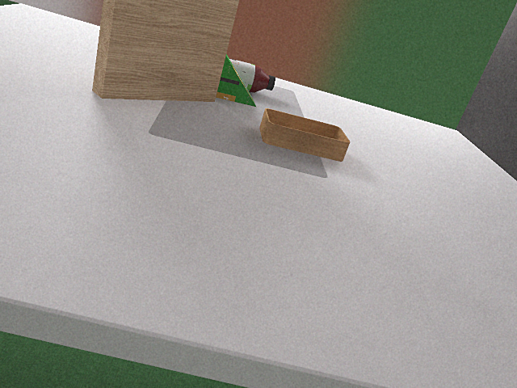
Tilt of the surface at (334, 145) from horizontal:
90°
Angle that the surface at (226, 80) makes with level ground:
90°
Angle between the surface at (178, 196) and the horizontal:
0°
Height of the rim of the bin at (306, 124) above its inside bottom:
30 millimetres
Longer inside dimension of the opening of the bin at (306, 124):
130 millimetres
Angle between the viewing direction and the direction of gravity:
65°
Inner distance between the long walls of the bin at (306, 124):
78 millimetres
